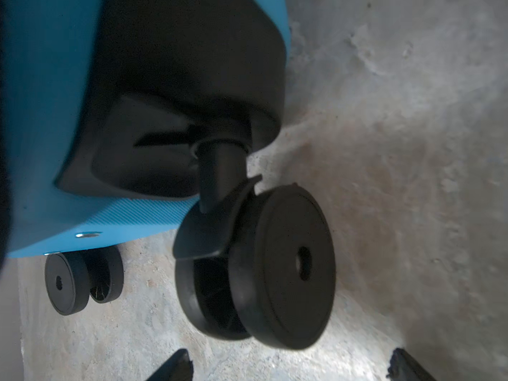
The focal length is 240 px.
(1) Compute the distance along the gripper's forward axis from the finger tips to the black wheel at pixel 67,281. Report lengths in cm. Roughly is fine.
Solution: 12 cm in the pointing direction.
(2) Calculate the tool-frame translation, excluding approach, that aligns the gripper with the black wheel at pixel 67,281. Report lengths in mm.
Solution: Move the gripper 208 mm left and 62 mm down.
